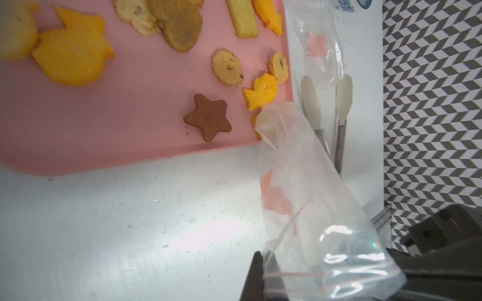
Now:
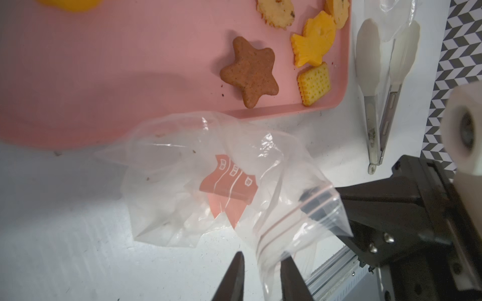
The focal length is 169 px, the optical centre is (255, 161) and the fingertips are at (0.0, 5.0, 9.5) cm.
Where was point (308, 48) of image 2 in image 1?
[257, 98]
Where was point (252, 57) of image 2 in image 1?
[208, 106]
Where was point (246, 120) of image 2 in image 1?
[205, 151]
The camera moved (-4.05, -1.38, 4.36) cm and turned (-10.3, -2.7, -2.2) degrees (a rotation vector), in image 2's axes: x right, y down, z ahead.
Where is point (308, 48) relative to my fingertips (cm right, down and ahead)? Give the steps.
In image 1: (257, 98)
Lens distortion: small
With the camera's turn undone = (257, 98) rotated by (10.3, 2.7, 2.2) degrees = (269, 61)
Shift in x = 269 − 308 = -39 px
Pixels from centre = 269 − 255 = 14 px
Depth = (focal length × move right − pixels from centre × move ahead) ÷ shift = (169 × (-4.05) − 14 × 4.36) ÷ (-39) = (-684.45 − 61.04) ÷ (-39) = -745.49 ÷ (-39) = 19.1 cm
Right of the camera ≈ 6.0 cm
Down from the camera ≈ -12.0 cm
From the fingertips = (right, down, depth) − fingertips = (6.0, -12.0, 19.1) − (0.0, 5.0, 9.5) = (6.0, -17.0, 9.6) cm
Between the fingers? no
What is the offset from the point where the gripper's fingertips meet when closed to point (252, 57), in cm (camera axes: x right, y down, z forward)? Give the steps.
In image 1: (208, 106)
Lens distortion: small
With the camera's turn undone = (208, 106) rotated by (10.3, 2.7, 2.2) degrees = (216, 69)
Shift in x = 216 − 252 = -36 px
Pixels from centre = 216 − 255 = -39 px
Depth = (focal length × move right − pixels from centre × move ahead) ÷ shift = (169 × (-4.05) − (-39) × 4.36) ÷ (-36) = (-684.45 − (-170.04)) ÷ (-36) = -514.41 ÷ (-36) = 14.3 cm
Right of the camera ≈ -0.3 cm
Down from the camera ≈ -8.3 cm
From the fingertips = (right, down, depth) − fingertips = (-0.3, -8.3, 14.3) − (0.0, 5.0, 9.5) = (-0.3, -13.3, 4.8) cm
Between the fingers? no
